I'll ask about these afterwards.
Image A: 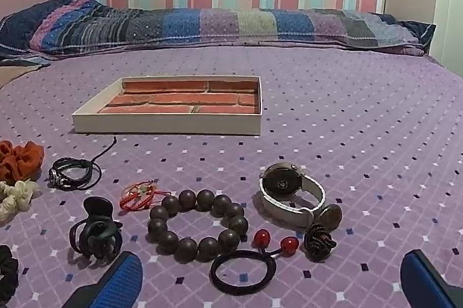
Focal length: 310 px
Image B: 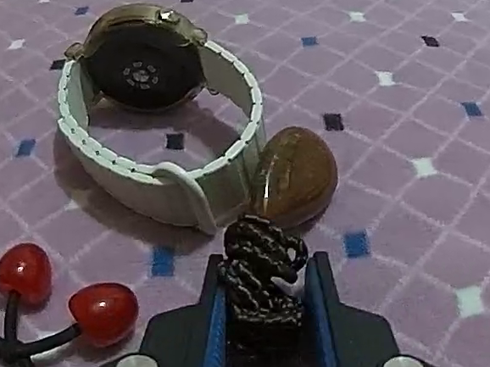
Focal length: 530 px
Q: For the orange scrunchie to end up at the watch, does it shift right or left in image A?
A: right
